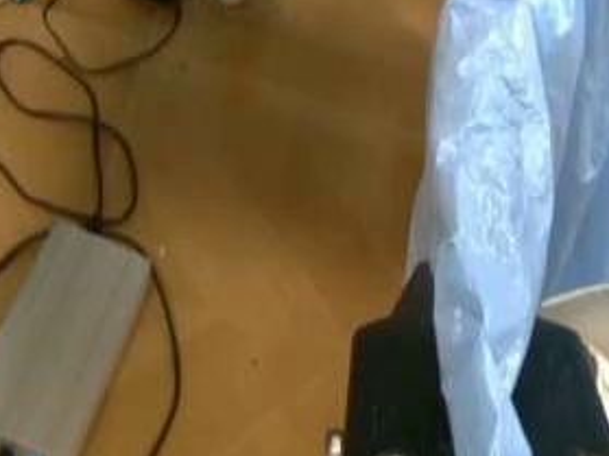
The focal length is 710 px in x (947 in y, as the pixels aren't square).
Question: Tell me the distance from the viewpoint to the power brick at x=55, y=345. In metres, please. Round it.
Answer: 0.91 m.

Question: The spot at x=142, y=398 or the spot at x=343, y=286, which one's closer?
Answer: The spot at x=142, y=398.

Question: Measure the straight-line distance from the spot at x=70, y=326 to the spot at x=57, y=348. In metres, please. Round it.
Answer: 0.03 m.

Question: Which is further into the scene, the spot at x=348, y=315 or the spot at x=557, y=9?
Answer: The spot at x=348, y=315.

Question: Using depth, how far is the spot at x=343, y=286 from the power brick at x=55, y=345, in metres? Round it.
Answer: 0.40 m.

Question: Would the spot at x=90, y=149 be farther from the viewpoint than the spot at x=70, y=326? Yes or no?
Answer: Yes.

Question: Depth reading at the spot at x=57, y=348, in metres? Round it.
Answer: 0.90 m.

